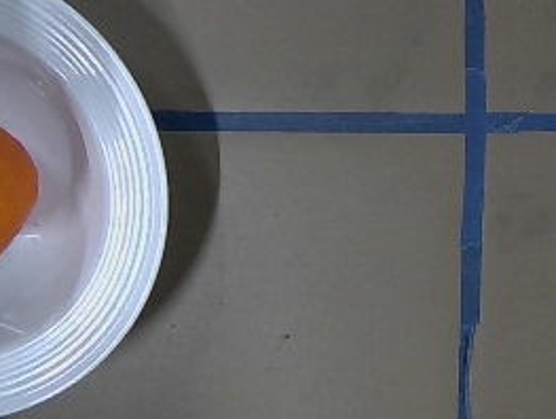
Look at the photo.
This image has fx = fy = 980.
How far from the camera would you say the point at (x=22, y=64) is (cm)? It's 47.8 cm away.
how far the point at (x=20, y=318) from the point at (x=504, y=225)
(Unit: cm) Roughly 24.0 cm in a straight line.
Give the depth of the point at (x=504, y=225) relative to the camera. (Unit: cm) I'd estimate 47.7 cm.
what depth is the point at (x=461, y=282) at
(Unit: cm) Roughly 48.7 cm from the viewpoint.
What's the distance from my viewpoint to the point at (x=544, y=214) (cm)? It's about 47.3 cm away.
Estimate the camera's range to the point at (x=132, y=269). (Unit: cm) That's 48.0 cm.
